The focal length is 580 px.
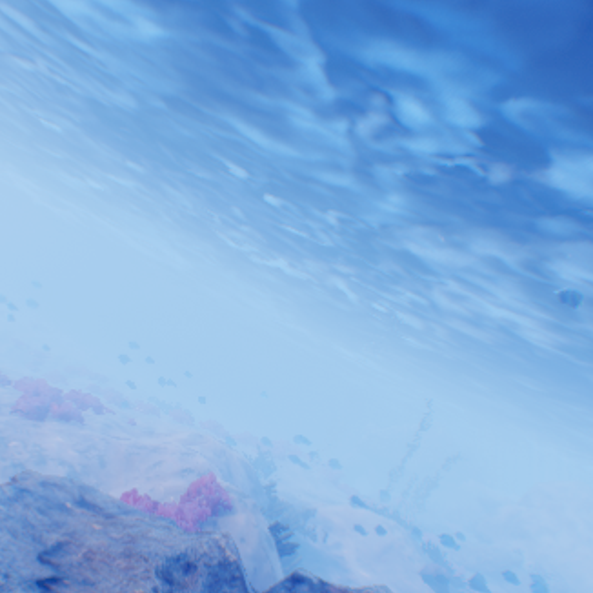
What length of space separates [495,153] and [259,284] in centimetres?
3466

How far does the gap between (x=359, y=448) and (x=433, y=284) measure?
37.8m

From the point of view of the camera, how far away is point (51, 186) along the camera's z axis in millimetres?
50676

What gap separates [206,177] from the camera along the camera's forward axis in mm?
25388

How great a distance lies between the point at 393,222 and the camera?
804 inches

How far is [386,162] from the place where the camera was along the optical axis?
16.5 metres

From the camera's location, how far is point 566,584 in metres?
32.1

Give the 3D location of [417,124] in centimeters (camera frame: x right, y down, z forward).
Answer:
(241, -354, 1404)

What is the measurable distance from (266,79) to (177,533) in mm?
11067

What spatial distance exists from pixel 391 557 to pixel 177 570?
768 inches

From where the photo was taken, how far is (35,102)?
2668cm

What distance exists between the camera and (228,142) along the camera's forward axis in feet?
66.6

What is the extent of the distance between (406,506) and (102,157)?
31240 mm

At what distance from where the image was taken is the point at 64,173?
4120cm

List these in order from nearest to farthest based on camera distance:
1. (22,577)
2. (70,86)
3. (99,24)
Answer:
(22,577)
(99,24)
(70,86)

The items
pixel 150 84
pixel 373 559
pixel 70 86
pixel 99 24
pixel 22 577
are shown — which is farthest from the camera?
pixel 373 559

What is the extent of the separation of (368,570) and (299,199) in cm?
1476

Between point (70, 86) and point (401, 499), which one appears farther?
point (401, 499)

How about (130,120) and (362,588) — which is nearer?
(362,588)

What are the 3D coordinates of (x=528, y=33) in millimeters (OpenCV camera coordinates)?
(3262, -3750, 10234)

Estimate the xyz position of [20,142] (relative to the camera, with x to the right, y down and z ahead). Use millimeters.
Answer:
(-18273, -10041, 37778)

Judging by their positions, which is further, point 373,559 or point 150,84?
point 373,559

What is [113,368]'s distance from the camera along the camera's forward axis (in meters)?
57.5
